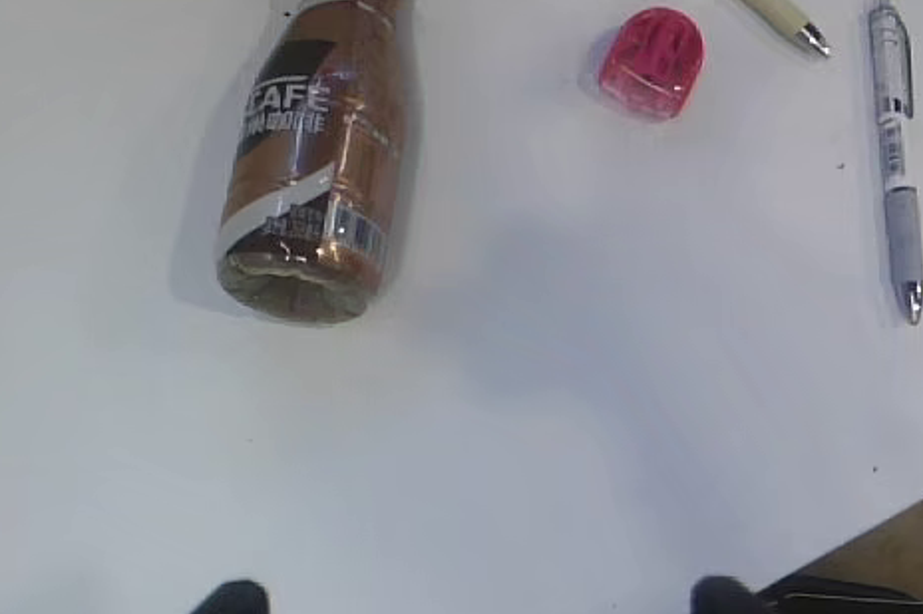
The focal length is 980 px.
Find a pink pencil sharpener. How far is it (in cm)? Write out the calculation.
Pixel: (651, 66)
Edges: (630, 110), (679, 13)
Apparent size = √((679 - 630)² + (110 - 13)²) = 109 px
Physical size ≈ 4.2 cm
Distance from the camera = focal length · physical size / apparent size = 980 · 4.2 / 109 = 37.8 cm
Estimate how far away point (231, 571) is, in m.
0.351
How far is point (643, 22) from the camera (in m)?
0.396
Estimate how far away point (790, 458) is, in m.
0.374
